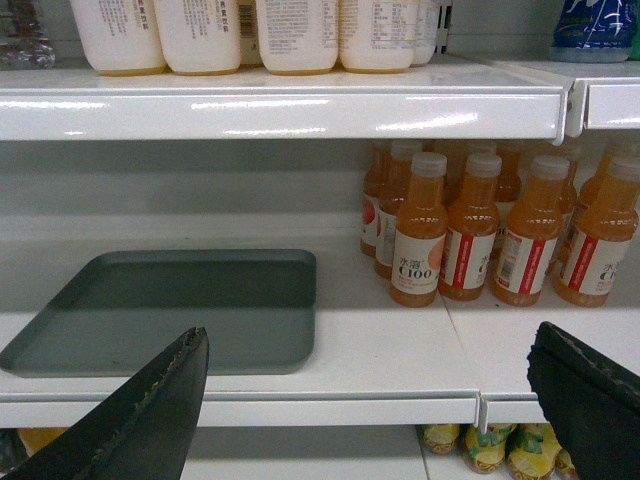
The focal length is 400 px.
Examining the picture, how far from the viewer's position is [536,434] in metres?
0.55

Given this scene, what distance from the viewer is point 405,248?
0.49 m

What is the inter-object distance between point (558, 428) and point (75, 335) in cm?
53.3

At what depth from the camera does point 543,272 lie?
0.51 metres

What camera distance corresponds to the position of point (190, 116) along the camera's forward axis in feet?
0.84

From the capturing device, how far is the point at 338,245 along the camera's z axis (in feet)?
2.16

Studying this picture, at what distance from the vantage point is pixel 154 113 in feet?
0.84

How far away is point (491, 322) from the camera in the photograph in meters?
0.50

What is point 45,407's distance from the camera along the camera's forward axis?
0.40m

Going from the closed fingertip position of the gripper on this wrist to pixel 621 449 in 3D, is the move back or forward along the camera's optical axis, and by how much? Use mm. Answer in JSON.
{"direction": "back", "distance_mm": 29}

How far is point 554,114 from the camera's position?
263 mm

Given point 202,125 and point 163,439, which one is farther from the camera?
point 202,125

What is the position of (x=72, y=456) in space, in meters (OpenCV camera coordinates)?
(-0.039, 0.032, 0.061)

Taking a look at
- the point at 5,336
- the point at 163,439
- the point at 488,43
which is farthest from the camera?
the point at 488,43

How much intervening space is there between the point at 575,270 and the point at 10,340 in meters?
0.71

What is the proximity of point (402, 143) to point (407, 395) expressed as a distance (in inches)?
11.86

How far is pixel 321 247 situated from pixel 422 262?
8.21 inches

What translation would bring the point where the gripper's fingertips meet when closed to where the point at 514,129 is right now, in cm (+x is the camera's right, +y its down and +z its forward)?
(11.6, -10.1, 16.4)

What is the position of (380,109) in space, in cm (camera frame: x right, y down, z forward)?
(3.5, -9.1, 26.2)

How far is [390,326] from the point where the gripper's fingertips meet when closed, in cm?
40.4

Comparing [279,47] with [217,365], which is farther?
[217,365]

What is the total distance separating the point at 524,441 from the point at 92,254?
2.372 feet

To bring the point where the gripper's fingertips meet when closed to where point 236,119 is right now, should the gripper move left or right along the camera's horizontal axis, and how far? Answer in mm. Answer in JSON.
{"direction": "left", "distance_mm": 69}

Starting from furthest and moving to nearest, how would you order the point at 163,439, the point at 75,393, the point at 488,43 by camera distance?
1. the point at 488,43
2. the point at 75,393
3. the point at 163,439

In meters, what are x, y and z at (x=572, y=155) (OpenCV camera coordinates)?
(0.303, -0.113, 0.491)

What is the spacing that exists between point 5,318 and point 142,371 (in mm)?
579

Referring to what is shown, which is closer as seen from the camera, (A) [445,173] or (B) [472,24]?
(A) [445,173]
